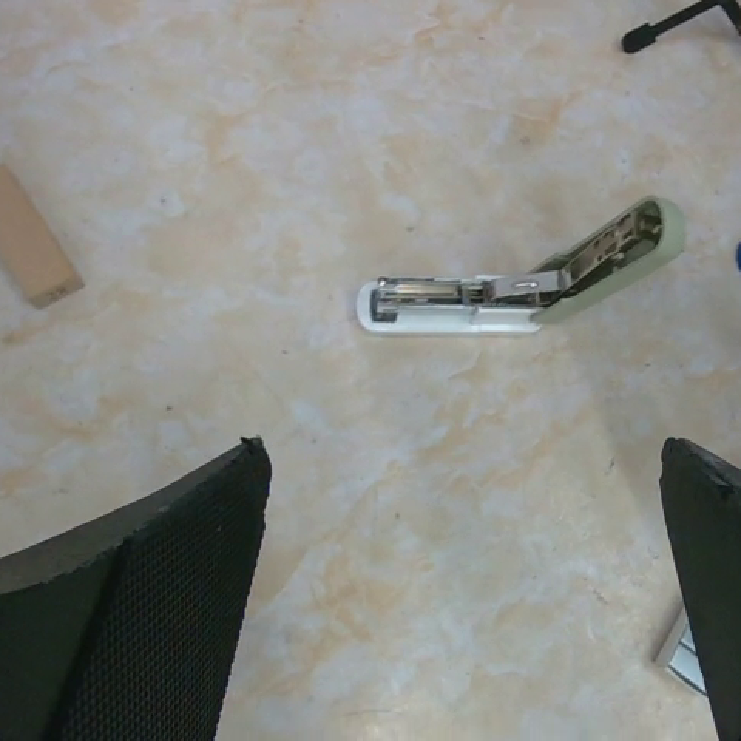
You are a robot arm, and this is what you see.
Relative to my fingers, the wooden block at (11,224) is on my left.
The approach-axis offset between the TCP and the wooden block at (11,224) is 19.0 cm.
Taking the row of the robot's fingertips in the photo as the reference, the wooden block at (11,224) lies above it.
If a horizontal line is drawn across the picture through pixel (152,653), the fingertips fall above it.
